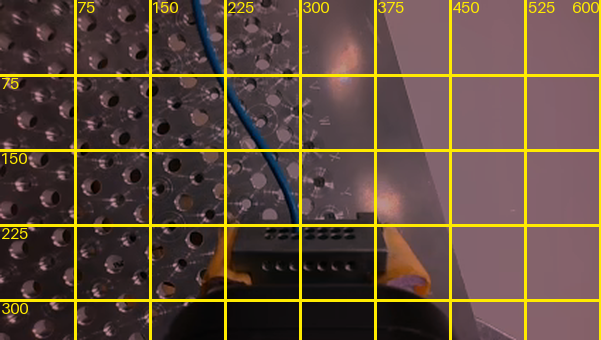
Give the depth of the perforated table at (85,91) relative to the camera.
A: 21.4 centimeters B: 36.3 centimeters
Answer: A: 21.4 centimeters
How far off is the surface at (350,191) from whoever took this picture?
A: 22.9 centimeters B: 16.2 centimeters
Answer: A: 22.9 centimeters
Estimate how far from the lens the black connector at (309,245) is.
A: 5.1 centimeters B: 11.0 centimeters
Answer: B: 11.0 centimeters
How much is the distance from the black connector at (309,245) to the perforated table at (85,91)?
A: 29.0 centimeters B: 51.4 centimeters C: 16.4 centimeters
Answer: C: 16.4 centimeters
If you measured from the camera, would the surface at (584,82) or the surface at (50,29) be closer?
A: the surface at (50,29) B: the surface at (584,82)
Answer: A: the surface at (50,29)
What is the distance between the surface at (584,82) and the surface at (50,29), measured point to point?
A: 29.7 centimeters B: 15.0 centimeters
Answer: A: 29.7 centimeters
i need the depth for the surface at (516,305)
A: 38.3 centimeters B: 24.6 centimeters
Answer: B: 24.6 centimeters
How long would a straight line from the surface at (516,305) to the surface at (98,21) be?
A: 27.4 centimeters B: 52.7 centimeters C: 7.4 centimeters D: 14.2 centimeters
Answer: A: 27.4 centimeters
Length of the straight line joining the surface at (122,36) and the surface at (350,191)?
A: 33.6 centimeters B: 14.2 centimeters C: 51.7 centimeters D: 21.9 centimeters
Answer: B: 14.2 centimeters
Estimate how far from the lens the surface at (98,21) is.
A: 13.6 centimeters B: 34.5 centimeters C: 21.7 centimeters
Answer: C: 21.7 centimeters
